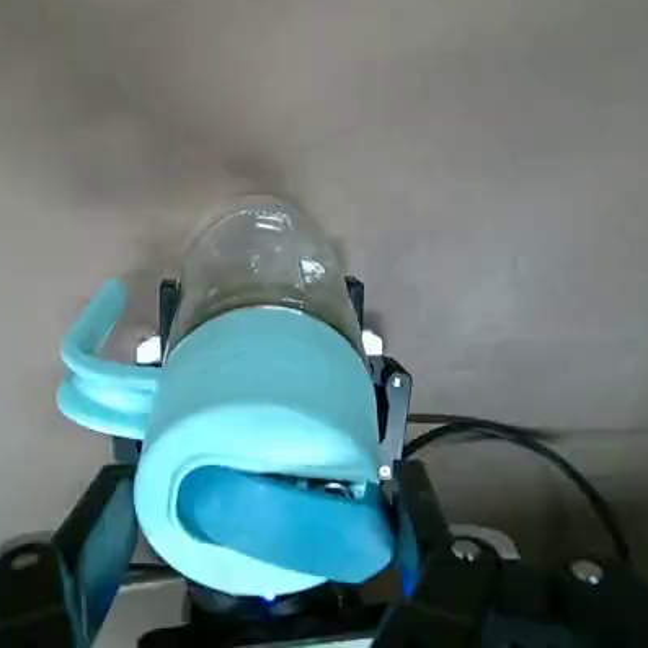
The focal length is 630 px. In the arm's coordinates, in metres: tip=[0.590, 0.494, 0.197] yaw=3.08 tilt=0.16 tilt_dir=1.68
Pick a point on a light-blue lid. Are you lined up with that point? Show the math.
Light-blue lid: pixel (257, 421)
Going straight down, the gripper lands at: (266, 480)
Offset right in the picture: about -0.001 m
Offset up in the picture: about 0.025 m
Picture right, in the arm's axes = (cos(yaw), sin(yaw)) = (cos(3.08), sin(3.08)) = (-0.998, 0.062)
Picture up, in the arm's axes = (-sin(yaw), cos(yaw)) = (-0.062, -0.998)
Move = offset right * picture right + offset up * picture up = -0.001 * (-0.998, 0.062) + 0.025 * (-0.062, -0.998) = (-0.001, -0.025) m
Goal = tip + move = (0.590, 0.494) + (-0.001, -0.025) = (0.589, 0.469) m
Length of the move = sqrt((-0.001)^2 + (-0.025)^2) = 0.025 m
Lined up (within 0.02 m)? 0.025 >= 0.02, so no
